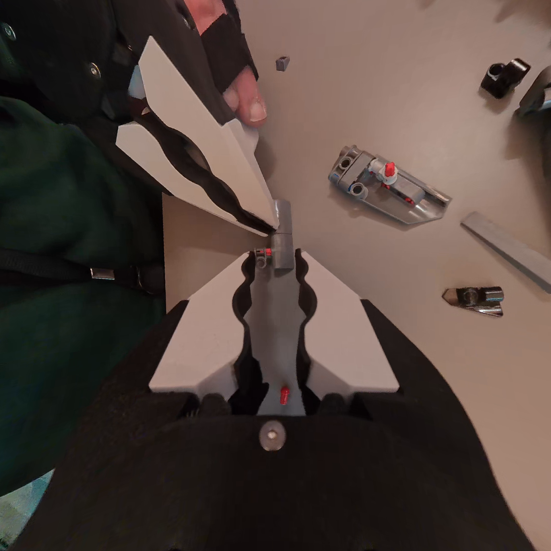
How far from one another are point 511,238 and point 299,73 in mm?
173

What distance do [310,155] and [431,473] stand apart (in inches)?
6.69

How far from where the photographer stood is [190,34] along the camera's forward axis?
0.094 metres

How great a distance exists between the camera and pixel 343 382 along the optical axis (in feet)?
0.209

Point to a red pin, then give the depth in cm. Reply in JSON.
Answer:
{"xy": [284, 395], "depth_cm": 15.1}

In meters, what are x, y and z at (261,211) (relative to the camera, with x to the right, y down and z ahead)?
(-0.009, -0.039, 0.141)

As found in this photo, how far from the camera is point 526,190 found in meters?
0.112

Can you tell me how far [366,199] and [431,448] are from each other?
0.398 ft

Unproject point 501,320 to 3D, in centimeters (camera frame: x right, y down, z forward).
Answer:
(11.0, 2.2, 11.2)

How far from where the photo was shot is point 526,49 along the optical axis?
4.53 inches

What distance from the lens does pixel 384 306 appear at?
0.135 metres

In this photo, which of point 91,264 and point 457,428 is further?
point 91,264

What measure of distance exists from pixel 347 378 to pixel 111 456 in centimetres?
5.8

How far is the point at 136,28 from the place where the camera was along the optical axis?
9.4cm

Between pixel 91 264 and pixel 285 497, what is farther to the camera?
pixel 91 264

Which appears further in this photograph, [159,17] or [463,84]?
[463,84]

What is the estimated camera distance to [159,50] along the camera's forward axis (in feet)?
0.317

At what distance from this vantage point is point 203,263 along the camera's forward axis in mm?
197

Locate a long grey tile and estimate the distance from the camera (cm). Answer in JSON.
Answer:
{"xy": [506, 247], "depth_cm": 10.9}

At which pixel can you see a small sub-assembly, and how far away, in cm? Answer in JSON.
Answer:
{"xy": [384, 184], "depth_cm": 13.5}
